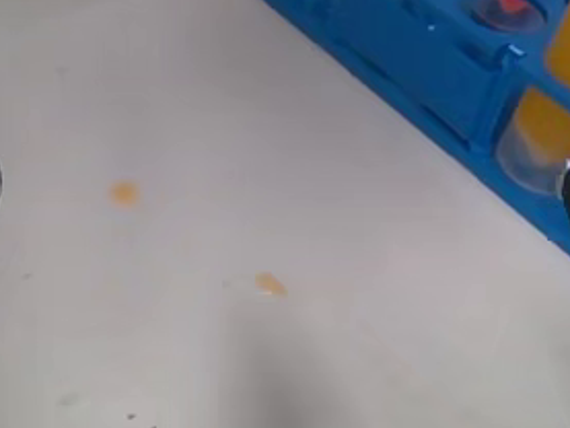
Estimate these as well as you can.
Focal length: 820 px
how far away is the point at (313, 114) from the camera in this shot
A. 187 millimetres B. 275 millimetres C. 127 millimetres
B
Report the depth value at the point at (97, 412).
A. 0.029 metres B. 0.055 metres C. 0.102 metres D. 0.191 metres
D
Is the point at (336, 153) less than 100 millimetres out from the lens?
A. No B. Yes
A
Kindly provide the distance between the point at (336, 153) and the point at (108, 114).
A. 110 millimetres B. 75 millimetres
B
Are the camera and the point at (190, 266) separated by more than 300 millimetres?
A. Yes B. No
B
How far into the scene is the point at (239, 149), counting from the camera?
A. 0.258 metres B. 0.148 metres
A
